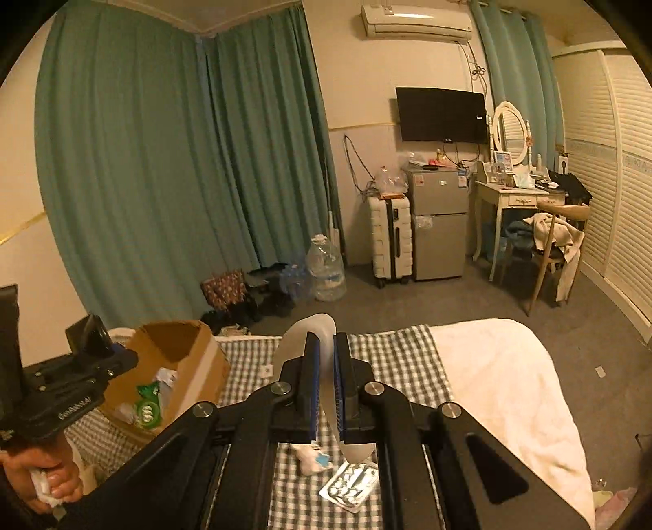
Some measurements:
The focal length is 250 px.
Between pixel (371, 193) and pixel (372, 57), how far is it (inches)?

approx 41.9 inches

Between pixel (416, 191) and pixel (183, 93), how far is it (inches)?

approx 69.9 inches

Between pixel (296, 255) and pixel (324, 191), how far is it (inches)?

approx 22.3 inches

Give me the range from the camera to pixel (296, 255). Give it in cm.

Pixel (296, 255) sits about 204.5 centimeters away.

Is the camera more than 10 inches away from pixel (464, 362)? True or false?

true

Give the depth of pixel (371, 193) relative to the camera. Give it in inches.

The camera is 65.5 inches from pixel (371, 193).

